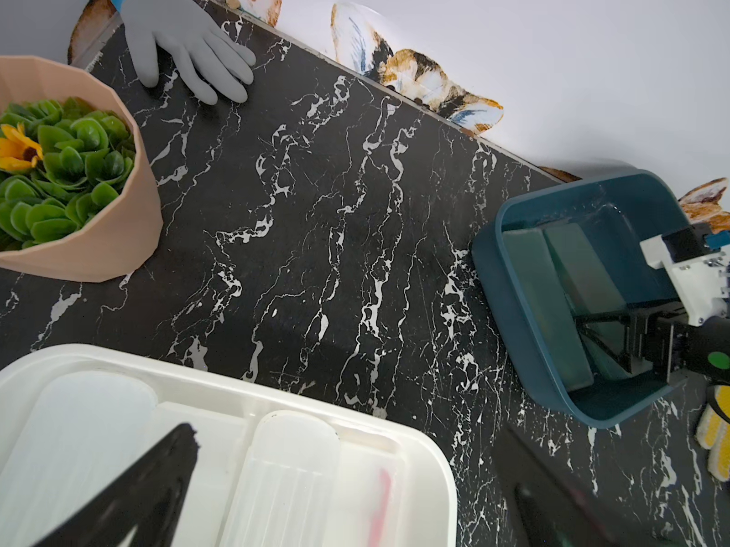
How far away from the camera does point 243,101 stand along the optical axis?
37.4 cm

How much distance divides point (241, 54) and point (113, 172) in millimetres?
250

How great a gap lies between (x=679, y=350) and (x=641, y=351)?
28mm

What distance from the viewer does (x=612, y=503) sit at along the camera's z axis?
1.289 feet

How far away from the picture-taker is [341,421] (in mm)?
250

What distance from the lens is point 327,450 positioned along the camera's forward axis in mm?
260

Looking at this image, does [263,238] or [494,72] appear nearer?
[263,238]

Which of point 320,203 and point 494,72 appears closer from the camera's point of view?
point 320,203

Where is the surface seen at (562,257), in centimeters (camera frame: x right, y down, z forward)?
(28.2, -2.2, 45.8)

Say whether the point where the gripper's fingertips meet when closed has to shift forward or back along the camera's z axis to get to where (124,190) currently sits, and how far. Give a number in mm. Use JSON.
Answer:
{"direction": "forward", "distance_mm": 96}

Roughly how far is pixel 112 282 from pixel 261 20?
40.6cm

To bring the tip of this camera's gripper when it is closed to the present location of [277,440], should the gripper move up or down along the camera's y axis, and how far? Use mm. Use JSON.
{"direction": "down", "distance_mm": 78}

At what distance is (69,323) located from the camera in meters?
0.261

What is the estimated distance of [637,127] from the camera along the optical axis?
45.6 cm

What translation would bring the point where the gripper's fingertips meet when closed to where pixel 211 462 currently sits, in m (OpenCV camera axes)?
(-0.118, 0.093, 0.144)

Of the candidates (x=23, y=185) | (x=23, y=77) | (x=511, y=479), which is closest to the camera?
(x=511, y=479)

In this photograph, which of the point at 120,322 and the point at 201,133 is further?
the point at 201,133

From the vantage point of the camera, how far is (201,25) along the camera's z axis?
0.353 m

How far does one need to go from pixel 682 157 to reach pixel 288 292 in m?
0.597

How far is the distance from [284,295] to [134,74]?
300 millimetres

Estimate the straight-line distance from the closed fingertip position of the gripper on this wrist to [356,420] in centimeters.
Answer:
16.6

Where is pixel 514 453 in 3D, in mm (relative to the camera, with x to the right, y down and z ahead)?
(44, 50, 94)

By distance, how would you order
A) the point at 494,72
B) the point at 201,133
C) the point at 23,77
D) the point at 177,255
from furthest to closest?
the point at 494,72 > the point at 201,133 > the point at 177,255 > the point at 23,77

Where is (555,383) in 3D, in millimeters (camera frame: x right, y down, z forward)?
(191, 104, 325)

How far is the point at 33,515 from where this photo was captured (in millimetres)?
188

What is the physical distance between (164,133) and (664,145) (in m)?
0.677

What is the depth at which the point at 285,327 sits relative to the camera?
321 millimetres
